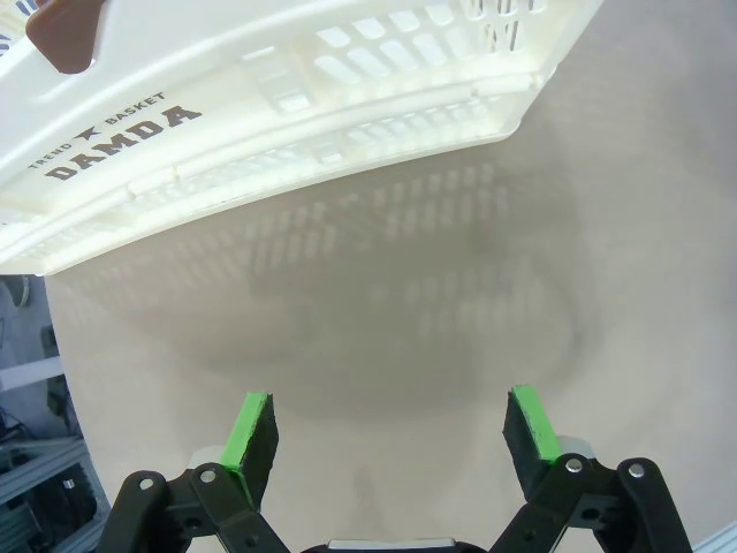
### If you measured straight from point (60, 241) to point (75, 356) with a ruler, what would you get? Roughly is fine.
Around 11 cm, point to point.

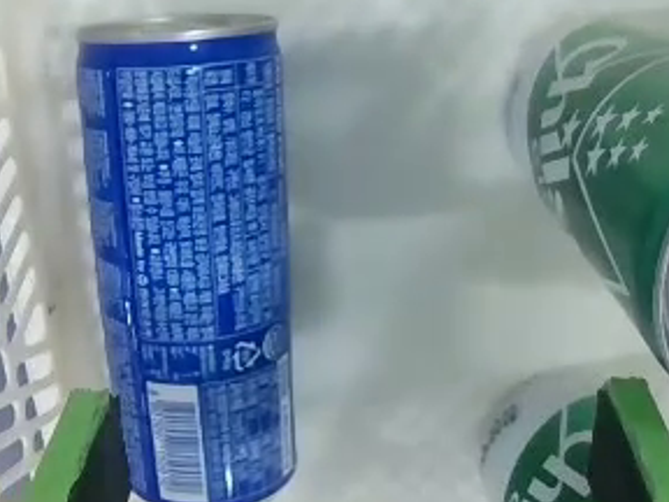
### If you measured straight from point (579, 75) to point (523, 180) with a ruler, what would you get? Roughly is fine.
Around 7 cm, point to point.

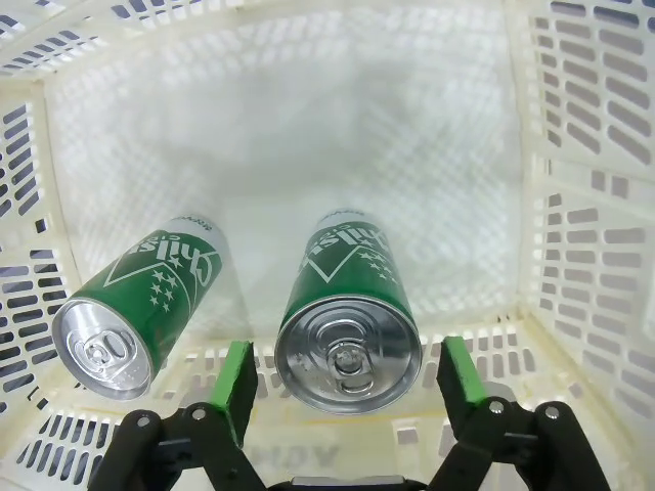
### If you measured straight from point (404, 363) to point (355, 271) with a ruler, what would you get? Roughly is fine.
Around 4 cm, point to point.

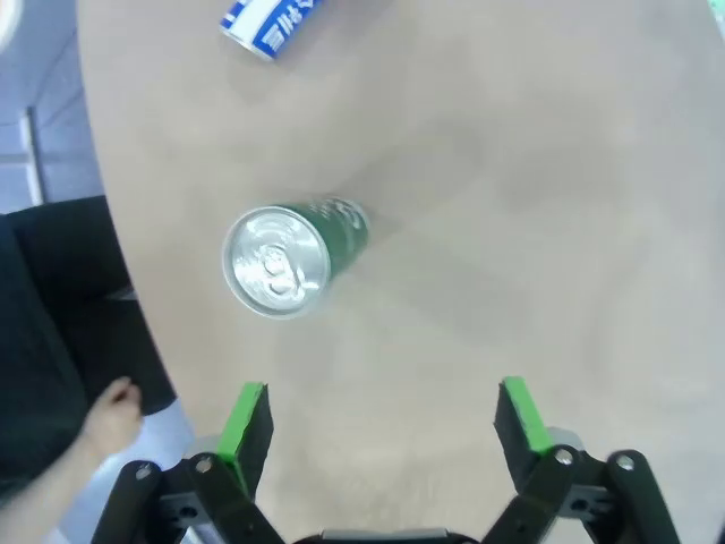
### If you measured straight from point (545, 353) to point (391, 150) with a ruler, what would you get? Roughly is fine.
Around 20 cm, point to point.

